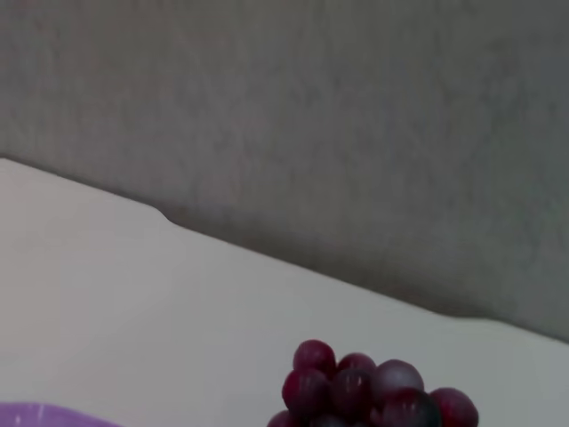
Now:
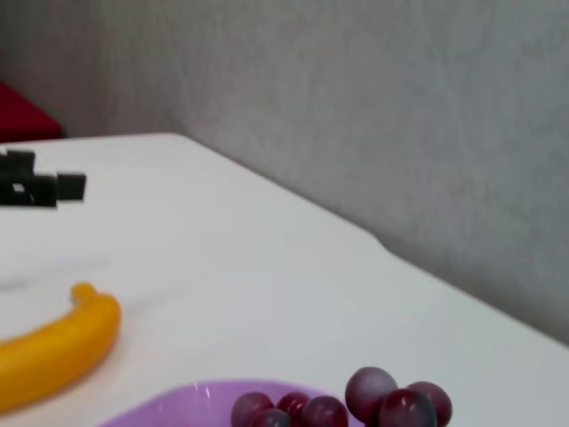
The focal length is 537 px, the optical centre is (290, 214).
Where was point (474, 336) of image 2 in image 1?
[247, 286]
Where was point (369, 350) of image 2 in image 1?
[133, 327]
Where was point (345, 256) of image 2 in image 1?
[121, 236]
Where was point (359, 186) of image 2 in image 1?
[132, 160]
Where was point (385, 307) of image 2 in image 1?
[158, 278]
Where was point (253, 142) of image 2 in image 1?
[15, 133]
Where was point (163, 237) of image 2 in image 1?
out of view
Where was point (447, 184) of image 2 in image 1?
[210, 144]
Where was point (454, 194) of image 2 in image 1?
[218, 152]
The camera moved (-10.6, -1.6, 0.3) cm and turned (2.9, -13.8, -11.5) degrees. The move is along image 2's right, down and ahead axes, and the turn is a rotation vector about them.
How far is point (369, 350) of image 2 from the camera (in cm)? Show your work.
In image 1: (133, 327)
Lens distortion: small
Corrected for the turn = (133, 327) rotated by (-2.9, 13.8, 11.5) degrees = (244, 330)
Shift in x = 244 - 369 = -125 px
Pixels from centre = 244 - 290 = -46 px
Depth = (focal length * move right - pixels from centre * move ahead) / shift = (537 * (-10.6) - (-46) * 0.3) / (-125) = (-5692.2 - (-13.8)) / (-125) = -5678.4 / (-125) = 45.4 cm
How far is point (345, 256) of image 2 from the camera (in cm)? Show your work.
In image 1: (121, 236)
Lens distortion: small
Corrected for the turn = (121, 236) rotated by (-2.9, 13.8, 11.5) degrees = (251, 242)
Shift in x = 251 - 345 = -94 px
Pixels from centre = 251 - 290 = -39 px
Depth = (focal length * move right - pixels from centre * move ahead) / shift = (537 * (-10.6) - (-39) * 0.3) / (-94) = (-5692.2 - (-11.7)) / (-94) = -5680.5 / (-94) = 60.4 cm
